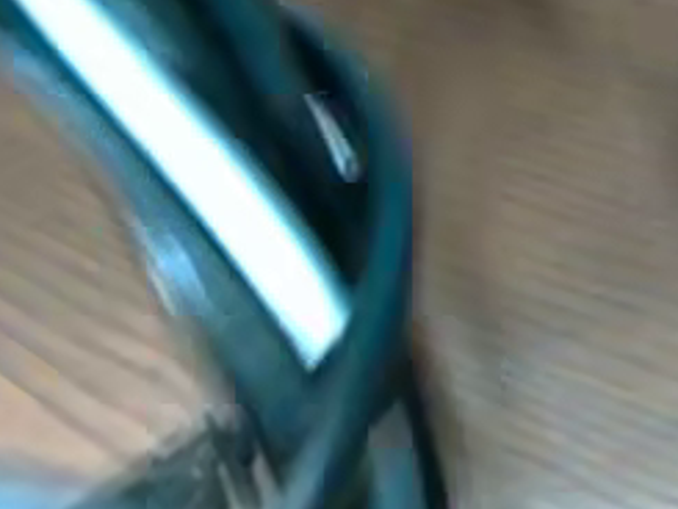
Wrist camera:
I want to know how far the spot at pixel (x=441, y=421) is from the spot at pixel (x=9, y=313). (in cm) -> Looks like 13.7 cm.
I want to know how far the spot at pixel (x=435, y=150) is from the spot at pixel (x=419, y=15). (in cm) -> Looks like 3.9 cm.
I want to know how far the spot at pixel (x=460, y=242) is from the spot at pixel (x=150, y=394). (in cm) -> Looks like 9.5 cm.
